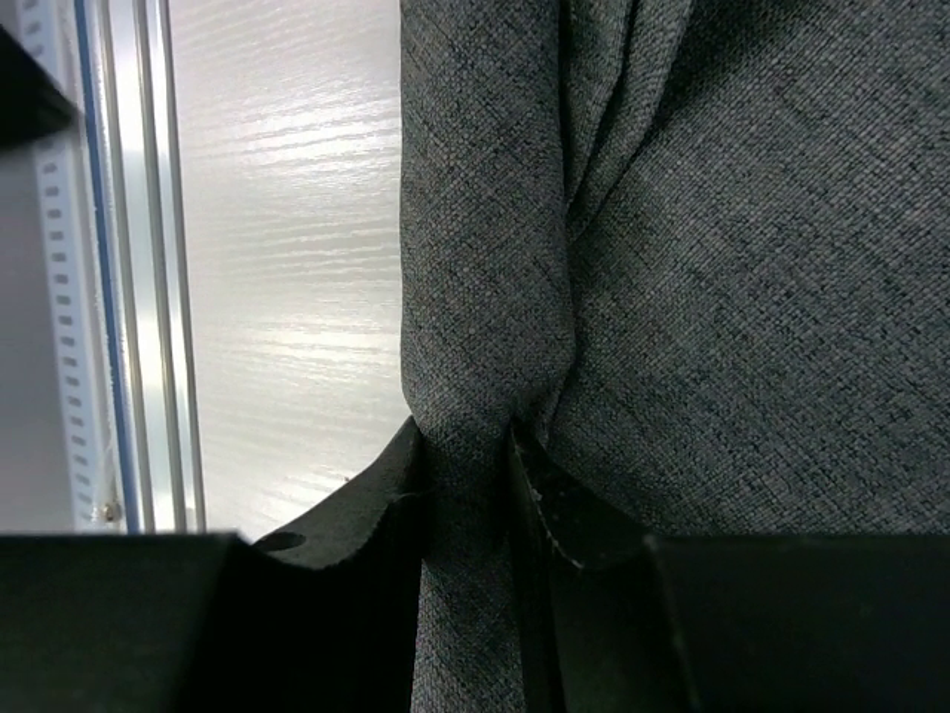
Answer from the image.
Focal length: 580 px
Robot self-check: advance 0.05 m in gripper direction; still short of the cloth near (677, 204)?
No

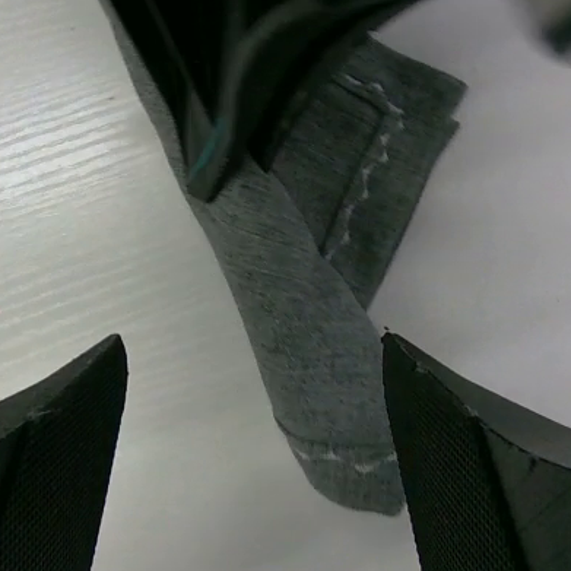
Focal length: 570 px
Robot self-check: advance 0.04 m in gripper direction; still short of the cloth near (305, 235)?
Yes

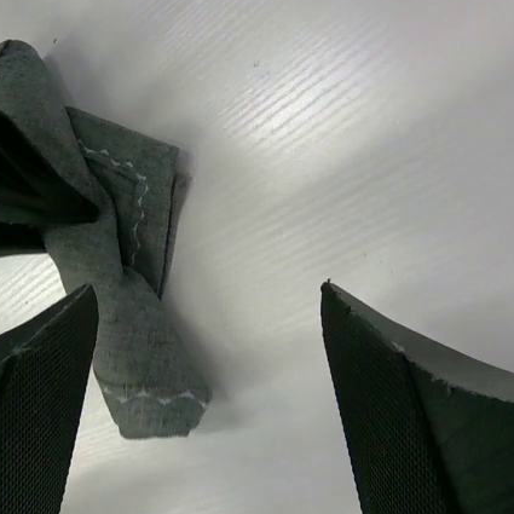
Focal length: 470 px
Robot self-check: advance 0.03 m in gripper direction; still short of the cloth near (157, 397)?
No

